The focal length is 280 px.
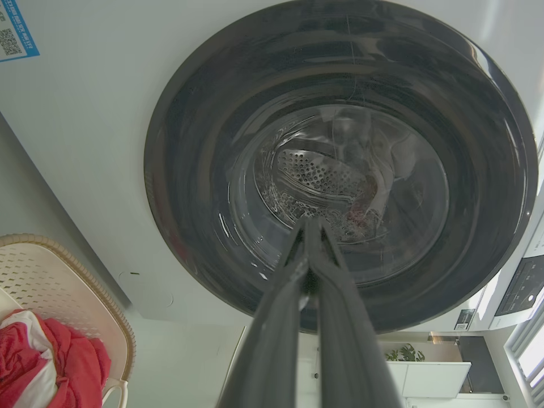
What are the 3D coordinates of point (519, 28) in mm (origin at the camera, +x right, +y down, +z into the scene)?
(232, -168, 230)

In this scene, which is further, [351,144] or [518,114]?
[351,144]

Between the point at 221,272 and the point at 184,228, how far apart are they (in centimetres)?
9.5

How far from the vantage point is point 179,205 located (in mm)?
414

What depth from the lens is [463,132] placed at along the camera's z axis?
0.897ft

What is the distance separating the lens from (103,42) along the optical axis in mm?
347

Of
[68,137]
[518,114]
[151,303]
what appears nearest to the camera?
[518,114]

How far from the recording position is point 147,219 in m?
0.487

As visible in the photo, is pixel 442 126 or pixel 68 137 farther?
pixel 68 137

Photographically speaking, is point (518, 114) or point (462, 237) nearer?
point (518, 114)

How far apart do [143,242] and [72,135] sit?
0.657 ft

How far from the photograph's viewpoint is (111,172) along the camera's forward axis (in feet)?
1.487

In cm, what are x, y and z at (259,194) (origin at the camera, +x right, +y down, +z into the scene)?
(-1.7, -1.5, 43.8)

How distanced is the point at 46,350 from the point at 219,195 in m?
0.315

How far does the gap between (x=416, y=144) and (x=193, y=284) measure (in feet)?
1.521

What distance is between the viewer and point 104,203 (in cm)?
49.5

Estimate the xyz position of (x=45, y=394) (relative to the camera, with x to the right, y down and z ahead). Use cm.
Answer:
(-28.0, 23.6, 34.7)

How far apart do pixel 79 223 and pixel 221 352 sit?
0.872 metres

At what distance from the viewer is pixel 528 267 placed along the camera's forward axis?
360 mm

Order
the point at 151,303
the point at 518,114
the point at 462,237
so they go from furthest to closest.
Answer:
the point at 151,303
the point at 462,237
the point at 518,114

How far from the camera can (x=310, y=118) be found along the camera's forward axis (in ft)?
1.142

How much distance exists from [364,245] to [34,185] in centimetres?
55.5

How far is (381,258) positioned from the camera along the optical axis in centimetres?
43.3
